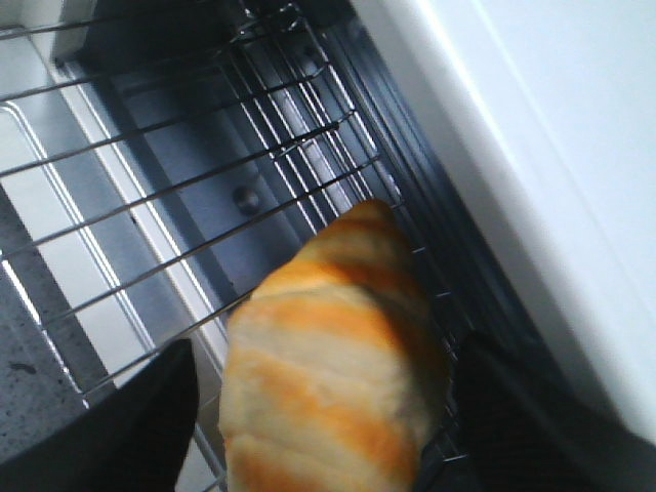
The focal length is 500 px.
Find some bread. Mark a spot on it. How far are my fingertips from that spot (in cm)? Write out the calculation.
Where the fingertips would meet: at (334, 371), depth: about 11.7 cm
Bread: at (335, 376), depth: about 14.0 cm
Ahead = object depth - fingertip depth = 14.0 - 11.7 = 2.3 cm
Right of the fingertips: about 0.0 cm
Down from the fingertips: about 0.8 cm
Total distance = sqrt(ahead^2 + right^2 + down^2) = sqrt(2.3^2 + 0.0^2 + 0.8^2) = 2.4 cm
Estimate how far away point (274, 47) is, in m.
0.278
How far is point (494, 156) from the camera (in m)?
0.097
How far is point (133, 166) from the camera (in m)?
0.210
